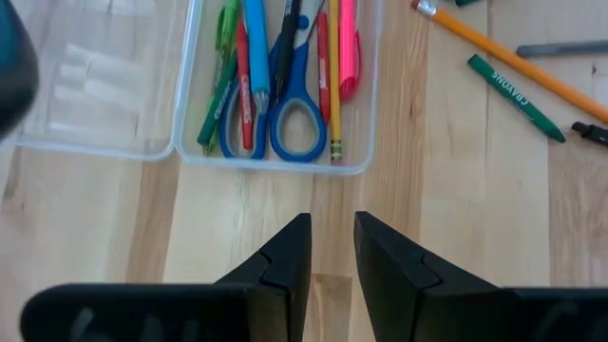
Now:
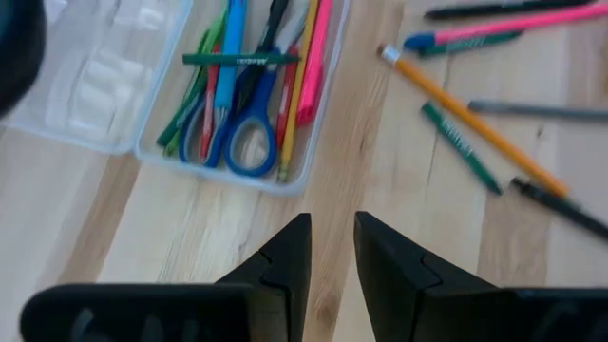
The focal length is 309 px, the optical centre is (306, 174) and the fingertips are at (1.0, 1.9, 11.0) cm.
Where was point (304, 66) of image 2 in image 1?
[337, 33]
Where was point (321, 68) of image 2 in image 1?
[356, 33]
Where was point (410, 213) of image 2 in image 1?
[474, 176]
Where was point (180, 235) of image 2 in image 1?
[238, 228]
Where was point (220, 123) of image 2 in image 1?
[262, 109]
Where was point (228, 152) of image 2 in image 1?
[275, 139]
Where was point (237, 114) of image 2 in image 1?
[278, 96]
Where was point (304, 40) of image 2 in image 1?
[331, 2]
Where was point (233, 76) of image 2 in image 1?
[264, 54]
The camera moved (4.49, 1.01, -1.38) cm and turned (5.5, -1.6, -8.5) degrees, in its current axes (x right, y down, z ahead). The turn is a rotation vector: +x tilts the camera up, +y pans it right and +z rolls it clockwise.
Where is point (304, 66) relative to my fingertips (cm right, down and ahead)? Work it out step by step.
Same point in image 1: (337, 33)
Lens distortion: small
With the camera's turn undone = (337, 33) rotated by (-5.5, 1.6, 8.5) degrees = (362, 73)
Parallax in x = 362 - 304 = 58 px
Pixels from centre = 362 - 306 = 56 px
Depth = (focal length × move right - pixels from centre × move ahead) / parallax = (309 × 4.49 - 56 × (-1.38)) / 58 = (1387.41 - (-77.28)) / 58 = 1464.69 / 58 = 25.3 cm
Right of the camera = (x - centre x) × depth / focal length = (304 - 306) × 25.3 / 309 = -0.2 cm
Down from the camera = (y - centre y) × depth / focal length = (66 - 174) × 25.3 / 309 = -8.8 cm
From the fingertips = (right, down, depth) - fingertips = (-0.2, -8.8, 25.3) - (1.0, 1.9, 11.0) = (-1.2, -10.7, 14.3) cm
If I closed now, would that point be between the fingertips? no
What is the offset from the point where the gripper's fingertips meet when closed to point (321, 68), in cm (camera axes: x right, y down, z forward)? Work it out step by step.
Same point in image 1: (356, 33)
Lens distortion: small
With the camera's turn undone = (356, 33) rotated by (-5.5, 1.6, 8.5) degrees = (380, 76)
Parallax in x = 380 - 321 = 59 px
Pixels from centre = 380 - 306 = 74 px
Depth = (focal length × move right - pixels from centre × move ahead) / parallax = (309 × 4.49 - 74 × (-1.38)) / 59 = (1387.41 - (-102.12)) / 59 = 1489.53 / 59 = 25.2 cm
Right of the camera = (x - centre x) × depth / focal length = (321 - 306) × 25.2 / 309 = 1.2 cm
Down from the camera = (y - centre y) × depth / focal length = (68 - 174) × 25.2 / 309 = -8.6 cm
From the fingertips = (right, down, depth) - fingertips = (1.2, -8.6, 25.2) - (1.0, 1.9, 11.0) = (0.2, -10.5, 14.2) cm
If I closed now, would that point be between the fingertips? no
